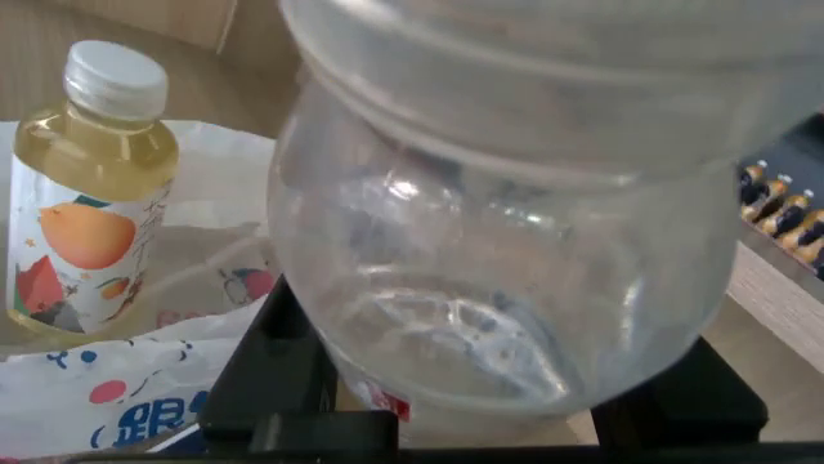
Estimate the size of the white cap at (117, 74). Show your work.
True span ≈ 3.4 cm
Edges: (107, 117), (124, 48)
Apparent span = √((124 − 107)² + (117 − 48)²) = 71 px
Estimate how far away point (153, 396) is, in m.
0.212
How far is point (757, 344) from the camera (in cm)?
28.5
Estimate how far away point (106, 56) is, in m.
0.184
